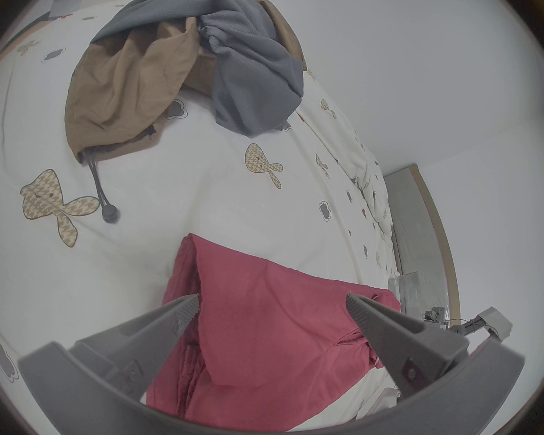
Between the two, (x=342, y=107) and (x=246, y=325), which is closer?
(x=246, y=325)

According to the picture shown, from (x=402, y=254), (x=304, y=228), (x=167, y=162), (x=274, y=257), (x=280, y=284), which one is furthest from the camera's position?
(x=402, y=254)

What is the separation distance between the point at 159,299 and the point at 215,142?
7.59 inches

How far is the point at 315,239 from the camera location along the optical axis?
0.289 metres

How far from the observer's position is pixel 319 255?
11.06 inches

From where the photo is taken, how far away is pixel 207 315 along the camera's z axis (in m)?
0.113

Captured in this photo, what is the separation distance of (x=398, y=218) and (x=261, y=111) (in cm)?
136.5

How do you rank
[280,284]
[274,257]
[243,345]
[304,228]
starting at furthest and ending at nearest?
[304,228], [274,257], [280,284], [243,345]

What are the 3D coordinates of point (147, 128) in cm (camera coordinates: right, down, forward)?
(-12.8, -9.3, 12.4)

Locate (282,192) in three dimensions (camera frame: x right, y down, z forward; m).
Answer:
(0.018, -0.043, 0.264)

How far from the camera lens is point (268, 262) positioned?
0.593ft

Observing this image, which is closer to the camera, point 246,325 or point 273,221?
point 246,325

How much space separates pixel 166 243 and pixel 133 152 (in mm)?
99

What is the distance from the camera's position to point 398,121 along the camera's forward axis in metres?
0.822

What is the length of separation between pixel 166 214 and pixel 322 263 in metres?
0.259

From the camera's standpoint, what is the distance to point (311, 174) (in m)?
0.358

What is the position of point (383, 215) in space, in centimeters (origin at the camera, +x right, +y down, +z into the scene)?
(55.1, -1.1, 69.2)

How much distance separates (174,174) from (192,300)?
0.415 feet

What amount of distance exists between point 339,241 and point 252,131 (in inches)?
11.75

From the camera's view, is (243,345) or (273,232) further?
(273,232)

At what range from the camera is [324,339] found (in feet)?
0.630

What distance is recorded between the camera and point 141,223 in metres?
0.111

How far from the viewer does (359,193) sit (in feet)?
2.167
